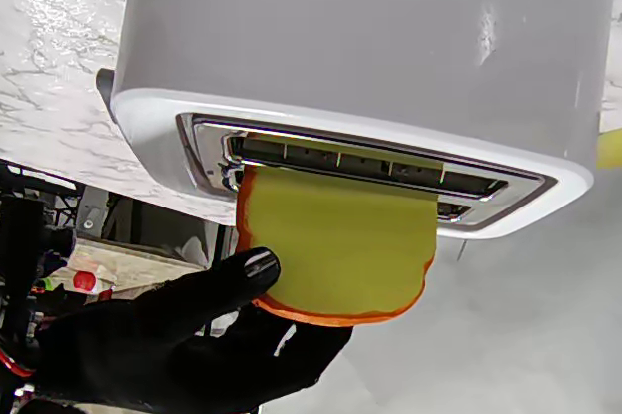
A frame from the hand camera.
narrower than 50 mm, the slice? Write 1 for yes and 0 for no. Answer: 0
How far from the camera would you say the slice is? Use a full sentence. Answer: The estimated depth of the slice from the camera is 271 mm.
